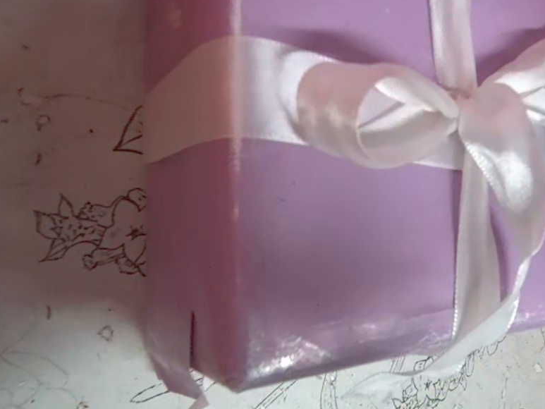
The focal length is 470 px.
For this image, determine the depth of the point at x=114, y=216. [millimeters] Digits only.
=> 172
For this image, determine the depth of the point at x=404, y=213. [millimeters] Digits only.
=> 123
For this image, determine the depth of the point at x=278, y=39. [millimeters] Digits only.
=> 113
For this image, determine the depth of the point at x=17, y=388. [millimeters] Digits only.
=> 159
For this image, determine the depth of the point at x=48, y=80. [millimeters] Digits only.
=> 168
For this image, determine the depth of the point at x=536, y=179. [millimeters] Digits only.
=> 130
